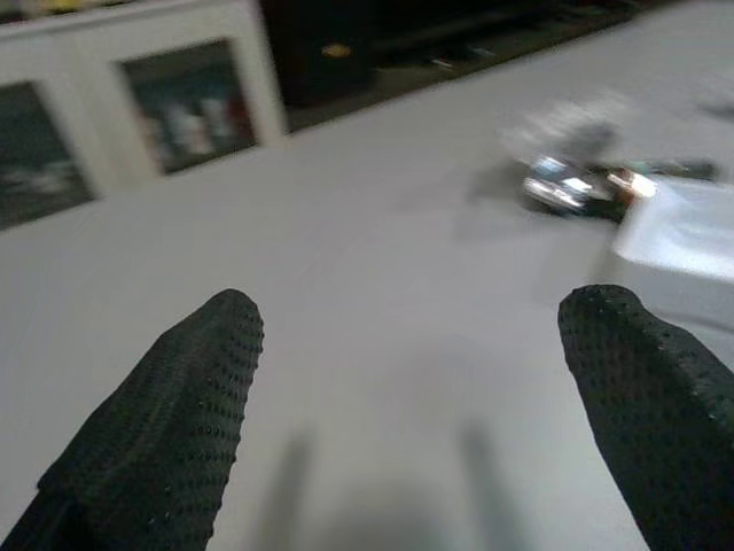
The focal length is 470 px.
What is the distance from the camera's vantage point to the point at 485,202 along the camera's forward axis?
386 millimetres

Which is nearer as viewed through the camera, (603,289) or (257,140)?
(603,289)

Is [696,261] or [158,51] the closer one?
[696,261]

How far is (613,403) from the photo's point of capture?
8.1 cm

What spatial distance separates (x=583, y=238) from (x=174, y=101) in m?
0.860

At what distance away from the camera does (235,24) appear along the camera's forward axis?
2.914ft

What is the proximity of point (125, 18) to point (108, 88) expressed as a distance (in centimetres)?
12.4

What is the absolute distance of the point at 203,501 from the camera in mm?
70

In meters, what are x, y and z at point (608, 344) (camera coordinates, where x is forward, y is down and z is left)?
(0.083, 0.012, -0.042)

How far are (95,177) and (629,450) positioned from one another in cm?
101.5

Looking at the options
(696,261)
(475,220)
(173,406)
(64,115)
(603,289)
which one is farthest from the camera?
(64,115)

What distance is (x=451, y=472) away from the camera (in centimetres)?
19.1

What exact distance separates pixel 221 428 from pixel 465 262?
25.9 cm

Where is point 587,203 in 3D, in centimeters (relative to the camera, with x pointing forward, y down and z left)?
(34.0, -5.3, -15.8)

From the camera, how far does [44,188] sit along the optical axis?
0.864 metres

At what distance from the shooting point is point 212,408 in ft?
0.239

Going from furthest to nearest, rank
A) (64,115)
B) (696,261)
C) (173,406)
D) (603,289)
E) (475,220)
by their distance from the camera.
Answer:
1. (64,115)
2. (475,220)
3. (696,261)
4. (603,289)
5. (173,406)

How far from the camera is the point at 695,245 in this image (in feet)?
0.951

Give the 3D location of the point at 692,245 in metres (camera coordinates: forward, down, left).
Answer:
(0.290, -0.019, -0.200)

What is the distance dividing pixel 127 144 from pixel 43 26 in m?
0.216

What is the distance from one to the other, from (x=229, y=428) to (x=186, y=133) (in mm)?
995

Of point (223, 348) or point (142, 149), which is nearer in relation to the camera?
point (223, 348)

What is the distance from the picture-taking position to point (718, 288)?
22.4 centimetres
